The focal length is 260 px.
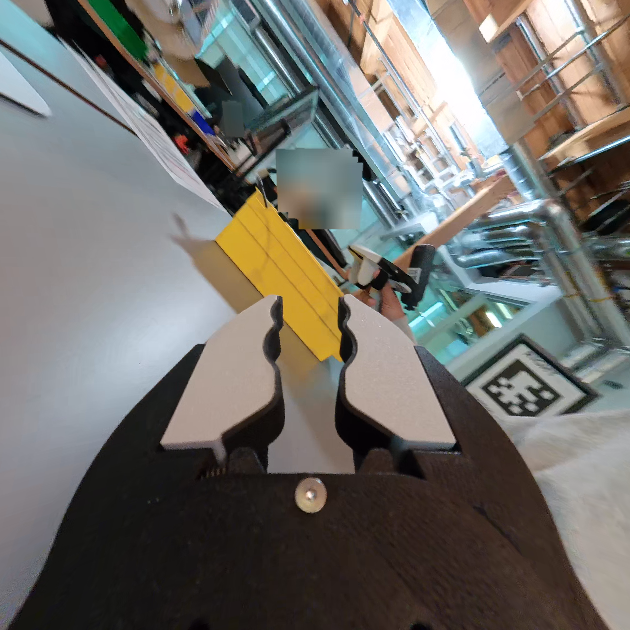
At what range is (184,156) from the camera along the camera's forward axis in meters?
2.762

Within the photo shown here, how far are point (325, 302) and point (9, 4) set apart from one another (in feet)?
1.863

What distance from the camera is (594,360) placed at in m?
2.521

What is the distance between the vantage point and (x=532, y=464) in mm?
314

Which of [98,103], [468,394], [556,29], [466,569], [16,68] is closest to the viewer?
[466,569]

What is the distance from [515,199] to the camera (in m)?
2.917

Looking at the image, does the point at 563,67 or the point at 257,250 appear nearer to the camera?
the point at 257,250

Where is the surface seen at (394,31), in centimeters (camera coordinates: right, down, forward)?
(105.1, -376.7, 350.6)

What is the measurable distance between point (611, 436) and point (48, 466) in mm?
479

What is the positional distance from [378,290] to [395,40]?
491.4 cm

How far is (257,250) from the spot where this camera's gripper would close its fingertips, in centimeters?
29.5

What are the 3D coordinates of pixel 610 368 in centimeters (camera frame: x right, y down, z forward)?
(261.1, 47.8, 233.8)

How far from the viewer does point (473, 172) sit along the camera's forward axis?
8.947 ft

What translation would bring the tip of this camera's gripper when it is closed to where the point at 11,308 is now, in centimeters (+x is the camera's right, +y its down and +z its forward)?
(-12.3, 0.7, -3.6)

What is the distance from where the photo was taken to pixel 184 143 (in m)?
3.242

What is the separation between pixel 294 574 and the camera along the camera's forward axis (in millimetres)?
41

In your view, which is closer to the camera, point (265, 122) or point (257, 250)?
point (257, 250)

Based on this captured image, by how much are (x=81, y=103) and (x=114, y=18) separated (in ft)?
7.304

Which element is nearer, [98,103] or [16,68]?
[16,68]

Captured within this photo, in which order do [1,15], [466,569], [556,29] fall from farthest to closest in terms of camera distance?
1. [556,29]
2. [1,15]
3. [466,569]

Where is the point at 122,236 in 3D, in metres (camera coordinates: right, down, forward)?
(-0.152, -0.062, 0.209)

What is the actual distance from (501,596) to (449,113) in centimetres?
481.8

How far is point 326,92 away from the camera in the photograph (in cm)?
478.2

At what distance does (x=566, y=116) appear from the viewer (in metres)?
2.500

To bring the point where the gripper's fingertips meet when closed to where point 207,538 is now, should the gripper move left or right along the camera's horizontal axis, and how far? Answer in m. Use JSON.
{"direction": "left", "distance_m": 0.016}

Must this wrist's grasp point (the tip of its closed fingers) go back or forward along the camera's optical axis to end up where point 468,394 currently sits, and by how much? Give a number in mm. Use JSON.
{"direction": "back", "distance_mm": 70}

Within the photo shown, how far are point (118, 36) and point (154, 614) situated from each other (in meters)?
2.656
